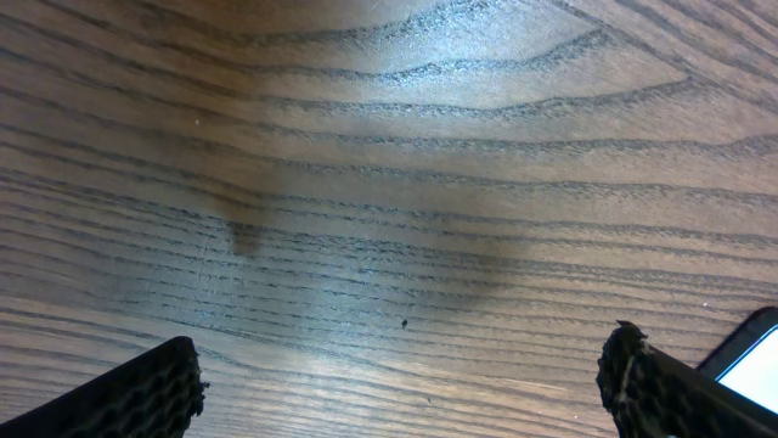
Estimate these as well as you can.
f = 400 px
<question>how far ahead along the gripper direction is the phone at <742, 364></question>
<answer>48 mm more.</answer>
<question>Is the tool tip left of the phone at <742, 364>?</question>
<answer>Yes.</answer>
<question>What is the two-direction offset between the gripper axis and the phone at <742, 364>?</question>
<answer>It's 146 mm right and 52 mm down in the gripper's frame.</answer>
